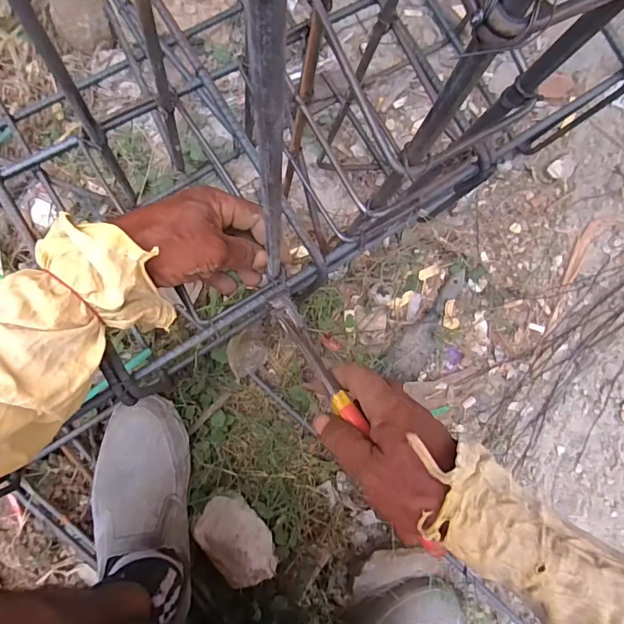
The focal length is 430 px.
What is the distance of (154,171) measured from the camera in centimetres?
58.4

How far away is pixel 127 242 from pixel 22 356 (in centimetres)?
8.7

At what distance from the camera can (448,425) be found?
23.06 inches

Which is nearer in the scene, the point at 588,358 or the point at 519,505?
the point at 519,505

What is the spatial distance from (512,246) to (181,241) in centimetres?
49.3

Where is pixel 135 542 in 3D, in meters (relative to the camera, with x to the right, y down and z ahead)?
(-0.175, 0.229, 0.428)

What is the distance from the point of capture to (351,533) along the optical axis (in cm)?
54.9

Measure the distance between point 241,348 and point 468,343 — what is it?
1.030 feet

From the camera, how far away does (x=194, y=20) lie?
23.91 inches

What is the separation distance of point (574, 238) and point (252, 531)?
1.894 ft

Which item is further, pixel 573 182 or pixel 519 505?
pixel 573 182

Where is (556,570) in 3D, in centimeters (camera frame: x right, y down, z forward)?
(12.9, 13.7, 22.8)

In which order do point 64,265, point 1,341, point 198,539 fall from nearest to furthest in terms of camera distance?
1. point 1,341
2. point 64,265
3. point 198,539

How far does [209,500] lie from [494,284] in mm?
475

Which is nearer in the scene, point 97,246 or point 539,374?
point 97,246

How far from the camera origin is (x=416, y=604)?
540 millimetres

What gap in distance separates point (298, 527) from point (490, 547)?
1.110 ft

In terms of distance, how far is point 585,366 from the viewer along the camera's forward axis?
59.6 centimetres

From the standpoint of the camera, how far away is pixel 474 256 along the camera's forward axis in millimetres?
604

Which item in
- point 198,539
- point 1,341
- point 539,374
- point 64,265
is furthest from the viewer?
point 539,374

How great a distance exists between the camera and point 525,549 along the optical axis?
0.23m

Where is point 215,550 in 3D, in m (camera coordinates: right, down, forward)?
(-0.108, 0.268, 0.486)

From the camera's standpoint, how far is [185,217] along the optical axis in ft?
0.99
